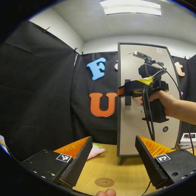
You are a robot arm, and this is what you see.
Camera-to-handle located at (127,101) range?
=> 0.393 m
is the surface at (105,95) further away than 0.6 m from cam
=> yes
Depth check: which is nearer the camera, the tall beige cabinet located at (133,127) or the surface at (83,61)?
=> the tall beige cabinet located at (133,127)
Compute the depth of the surface at (74,109) in camera coordinates.
=> 0.987 m
What depth does the camera see the surface at (115,108) at?
=> 0.861 m
What is the true 3D distance from the handle located at (127,101) to the tall beige cabinet located at (133,127)?
=> 0.155 m
